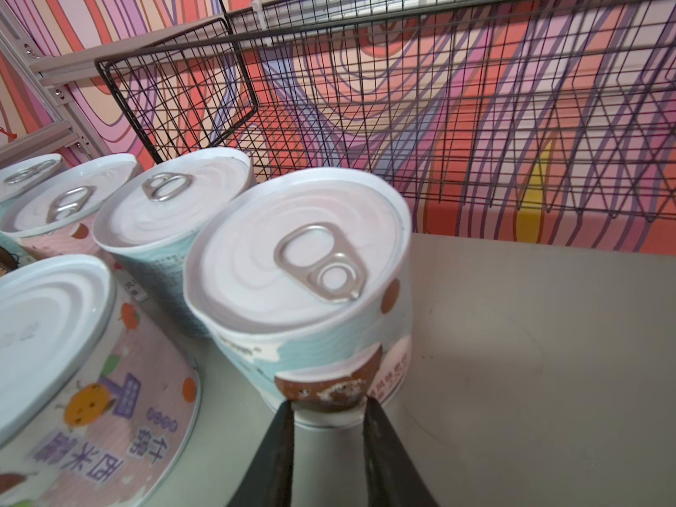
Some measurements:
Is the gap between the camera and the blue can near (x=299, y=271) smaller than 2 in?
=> no
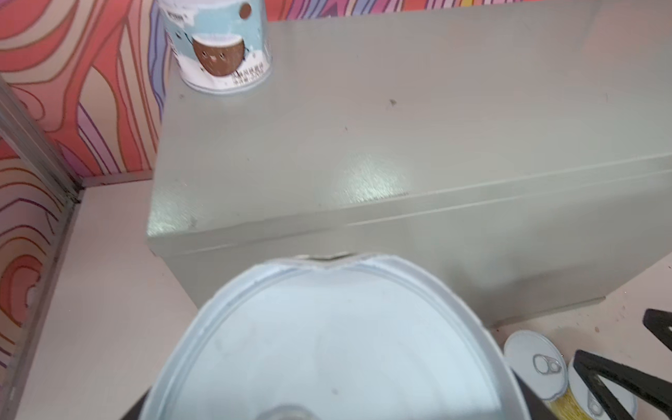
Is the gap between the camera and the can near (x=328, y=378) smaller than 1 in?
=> no
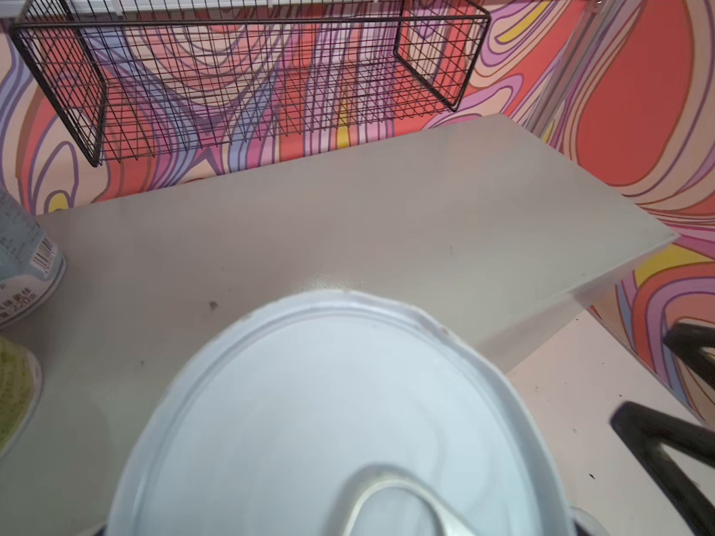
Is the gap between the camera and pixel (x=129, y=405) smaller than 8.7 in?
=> yes
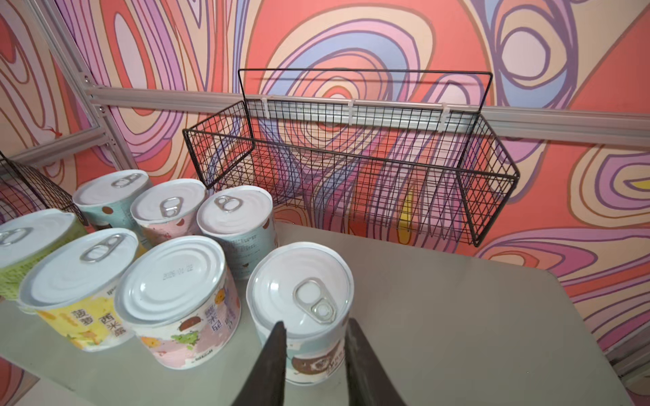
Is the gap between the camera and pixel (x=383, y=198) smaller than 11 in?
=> no
